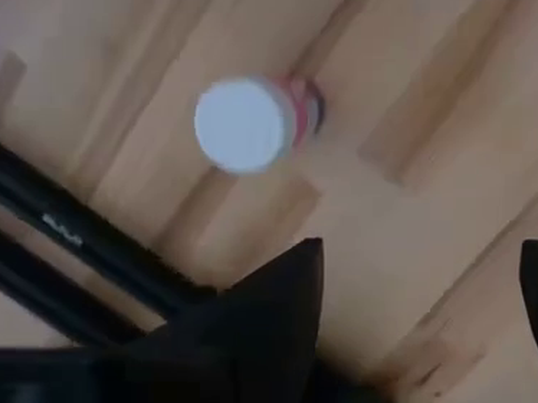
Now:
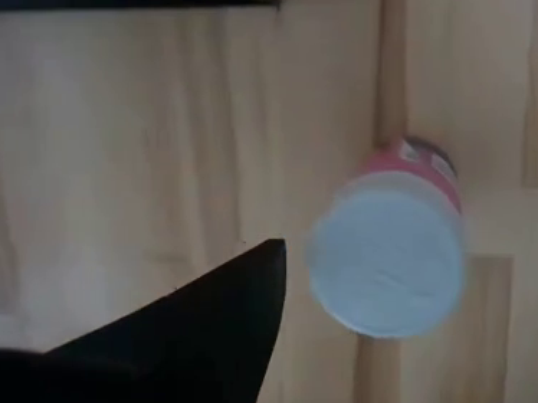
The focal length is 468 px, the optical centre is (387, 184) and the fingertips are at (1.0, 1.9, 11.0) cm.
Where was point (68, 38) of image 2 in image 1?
out of view
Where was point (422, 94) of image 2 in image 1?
[337, 62]
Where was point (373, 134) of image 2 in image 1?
[293, 65]
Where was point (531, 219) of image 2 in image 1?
[348, 177]
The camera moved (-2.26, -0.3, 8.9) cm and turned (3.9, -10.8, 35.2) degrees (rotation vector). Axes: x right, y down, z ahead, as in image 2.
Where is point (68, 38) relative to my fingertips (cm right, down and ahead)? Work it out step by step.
In image 1: out of view, so can't triangulate
Estimated depth ≈ 18.3 cm
Right of the camera ≈ -12.7 cm
Down from the camera ≈ -5.8 cm
Offset = (right, down, depth) - fingertips = (-12.7, -5.8, 18.3) - (1.0, 1.9, 11.0) = (-13.7, -7.7, 7.3) cm
Between the fingers? no
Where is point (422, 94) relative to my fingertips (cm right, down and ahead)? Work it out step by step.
In image 1: (337, 62)
Lens distortion: small
With the camera's turn undone = (337, 62) rotated by (-3.9, 10.8, -35.2) degrees = (370, 119)
Parallax in x = 370 - 422 = -52 px
Pixels from centre = 370 - 387 = -17 px
Depth = (focal length · move right - pixels from centre · move ahead) / parallax = (468 · (-2.26) - (-17) · 8.9) / (-52) = (-1057.68 - (-151.3)) / (-52) = -906.38 / (-52) = 17.4 cm
Right of the camera = (x - centre x) · depth / focal length = (422 - 387) · 17.4 / 468 = 1.3 cm
Down from the camera = (y - centre y) · depth / focal length = (94 - 184) · 17.4 / 468 = -3.3 cm
Offset = (right, down, depth) - fingertips = (1.3, -3.3, 17.4) - (1.0, 1.9, 11.0) = (0.3, -5.2, 6.4) cm
Between the fingers? no
